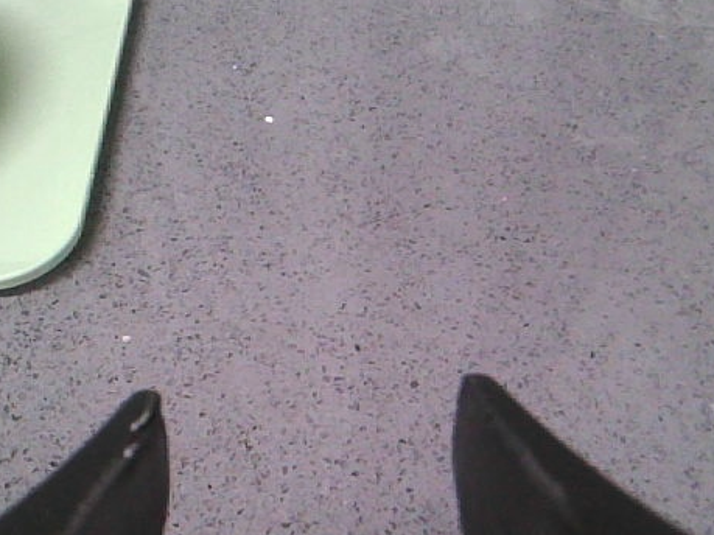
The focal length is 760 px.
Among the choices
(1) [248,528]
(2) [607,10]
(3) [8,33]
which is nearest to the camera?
(1) [248,528]

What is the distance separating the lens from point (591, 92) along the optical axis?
16.48 inches

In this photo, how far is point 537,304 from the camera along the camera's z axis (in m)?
0.331

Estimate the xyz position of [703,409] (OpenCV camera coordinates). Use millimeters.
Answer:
(131, 54, 306)

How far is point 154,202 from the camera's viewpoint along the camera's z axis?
0.354 metres

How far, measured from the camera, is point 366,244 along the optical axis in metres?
0.346

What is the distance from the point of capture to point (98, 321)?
0.314m

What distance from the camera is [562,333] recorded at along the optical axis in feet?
1.060

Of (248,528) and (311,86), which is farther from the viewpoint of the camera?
(311,86)

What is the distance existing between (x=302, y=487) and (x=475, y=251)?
0.132 meters

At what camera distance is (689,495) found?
285 mm

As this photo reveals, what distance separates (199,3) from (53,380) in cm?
25.9

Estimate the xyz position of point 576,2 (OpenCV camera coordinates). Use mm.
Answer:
(133, -161, 470)

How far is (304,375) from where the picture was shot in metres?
0.304

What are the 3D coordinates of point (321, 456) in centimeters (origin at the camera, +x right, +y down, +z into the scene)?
(-1.3, 6.9, 28.4)

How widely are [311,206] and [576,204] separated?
0.407 ft

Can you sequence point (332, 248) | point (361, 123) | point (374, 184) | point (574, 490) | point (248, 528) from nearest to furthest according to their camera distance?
point (574, 490), point (248, 528), point (332, 248), point (374, 184), point (361, 123)

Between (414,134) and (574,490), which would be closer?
(574,490)

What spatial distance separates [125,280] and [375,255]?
0.110m

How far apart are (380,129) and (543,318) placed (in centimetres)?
13.0

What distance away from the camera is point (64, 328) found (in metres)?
0.310

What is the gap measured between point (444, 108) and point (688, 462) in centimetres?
20.6

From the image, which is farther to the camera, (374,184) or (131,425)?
(374,184)
